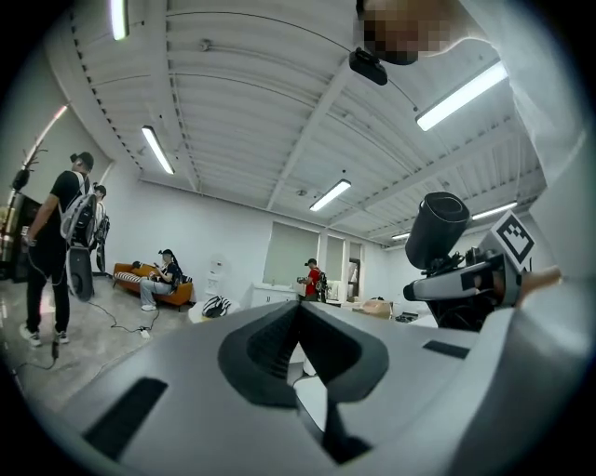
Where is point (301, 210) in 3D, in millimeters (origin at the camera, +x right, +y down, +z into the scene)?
(122, -657, 3768)

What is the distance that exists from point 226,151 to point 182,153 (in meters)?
0.83

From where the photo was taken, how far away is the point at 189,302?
2511 mm

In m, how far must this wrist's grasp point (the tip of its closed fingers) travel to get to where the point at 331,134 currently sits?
2.01

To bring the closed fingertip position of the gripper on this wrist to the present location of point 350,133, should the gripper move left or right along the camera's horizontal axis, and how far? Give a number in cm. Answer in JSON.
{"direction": "right", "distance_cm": 66.6}

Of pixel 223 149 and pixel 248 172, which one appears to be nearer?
pixel 223 149

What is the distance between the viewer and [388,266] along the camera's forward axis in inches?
193.97

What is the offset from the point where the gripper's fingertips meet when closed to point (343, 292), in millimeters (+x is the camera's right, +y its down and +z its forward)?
(1447, 1764, 3993)

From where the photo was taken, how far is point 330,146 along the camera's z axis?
1.73 metres

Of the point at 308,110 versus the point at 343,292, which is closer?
the point at 308,110

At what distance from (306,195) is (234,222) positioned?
1896mm

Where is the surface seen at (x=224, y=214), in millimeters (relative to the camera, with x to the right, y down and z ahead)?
(-1803, -514, 3288)

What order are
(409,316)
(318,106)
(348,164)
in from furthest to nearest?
(409,316)
(348,164)
(318,106)

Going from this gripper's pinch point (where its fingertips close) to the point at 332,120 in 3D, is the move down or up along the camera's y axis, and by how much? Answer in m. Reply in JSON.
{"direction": "up", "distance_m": 1.401}

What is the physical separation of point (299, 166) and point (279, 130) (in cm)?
72.0

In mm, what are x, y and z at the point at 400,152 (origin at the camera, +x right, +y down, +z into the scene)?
(1472, -1160, 1550)

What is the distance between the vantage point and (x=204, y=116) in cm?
133.4

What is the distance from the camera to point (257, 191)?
3.13 m

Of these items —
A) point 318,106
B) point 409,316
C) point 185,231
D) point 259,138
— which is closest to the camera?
point 318,106

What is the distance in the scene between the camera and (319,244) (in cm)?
415.8

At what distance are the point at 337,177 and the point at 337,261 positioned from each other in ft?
9.27

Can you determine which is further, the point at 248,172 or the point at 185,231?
the point at 185,231

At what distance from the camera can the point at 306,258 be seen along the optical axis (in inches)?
154.53

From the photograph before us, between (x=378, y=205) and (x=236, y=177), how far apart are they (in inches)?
125.90

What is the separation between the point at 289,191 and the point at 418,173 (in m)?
2.47

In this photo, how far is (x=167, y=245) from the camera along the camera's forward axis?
8.503 feet

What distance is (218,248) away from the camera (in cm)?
306.8
